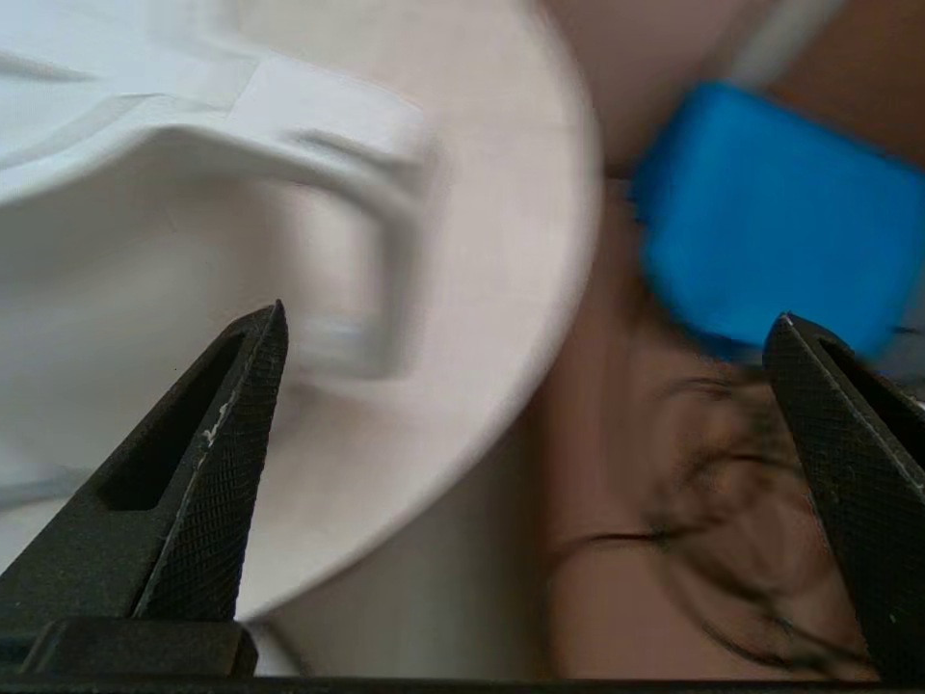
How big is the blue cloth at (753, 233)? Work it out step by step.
True size: about 32.2 cm
Endpoints: (633, 180), (905, 300)
Size in the image = sqrt((905 - 633)^2 + (300 - 180)^2) = 297 px
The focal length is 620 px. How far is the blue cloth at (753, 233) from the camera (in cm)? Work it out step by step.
Depth = focal length * true size / size in the image = 620 * 32.2 / 297 = 67.2 cm
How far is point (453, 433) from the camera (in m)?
0.300
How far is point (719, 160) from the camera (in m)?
0.595
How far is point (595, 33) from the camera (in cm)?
65.8
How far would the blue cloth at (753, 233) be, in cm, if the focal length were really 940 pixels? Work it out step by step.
Depth = focal length * true size / size in the image = 940 * 32.2 / 297 = 101.9 cm
